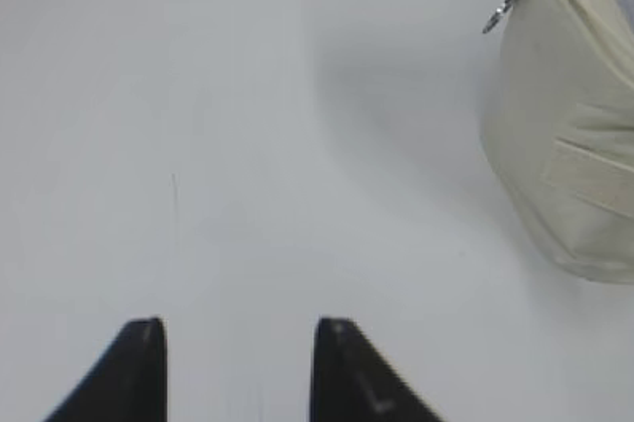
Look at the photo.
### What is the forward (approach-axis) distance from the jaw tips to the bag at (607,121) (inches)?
~9.9 inches.

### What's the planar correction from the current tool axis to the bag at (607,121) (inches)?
6.9 inches to the right, then 1.6 inches down.

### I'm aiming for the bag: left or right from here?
Right.

